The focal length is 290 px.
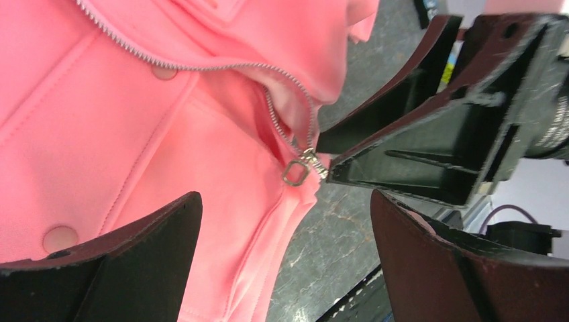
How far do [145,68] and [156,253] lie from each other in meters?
0.135

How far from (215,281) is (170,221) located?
128 mm

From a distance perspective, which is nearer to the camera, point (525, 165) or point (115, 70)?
point (115, 70)

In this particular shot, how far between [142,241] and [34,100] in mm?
134

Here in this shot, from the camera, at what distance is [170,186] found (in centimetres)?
20.6

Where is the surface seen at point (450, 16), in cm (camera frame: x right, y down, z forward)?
(10.0, -9.1, 17.9)

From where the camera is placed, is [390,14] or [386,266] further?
[390,14]

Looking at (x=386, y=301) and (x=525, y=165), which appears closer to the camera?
(x=386, y=301)

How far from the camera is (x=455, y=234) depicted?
89 millimetres

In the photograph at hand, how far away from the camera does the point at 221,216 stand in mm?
226

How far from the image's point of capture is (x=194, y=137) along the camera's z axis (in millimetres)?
220

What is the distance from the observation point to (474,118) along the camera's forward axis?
15.3 cm

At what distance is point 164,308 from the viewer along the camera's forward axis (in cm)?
10.3

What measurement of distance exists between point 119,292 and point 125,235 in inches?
0.78

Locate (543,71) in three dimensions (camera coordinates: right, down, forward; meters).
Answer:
(0.114, -0.041, 0.129)

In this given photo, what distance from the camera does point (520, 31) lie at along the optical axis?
127mm

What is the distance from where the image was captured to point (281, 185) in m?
0.253

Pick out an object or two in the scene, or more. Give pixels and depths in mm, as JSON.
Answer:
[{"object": "hem", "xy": [285, 201], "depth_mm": 253}]
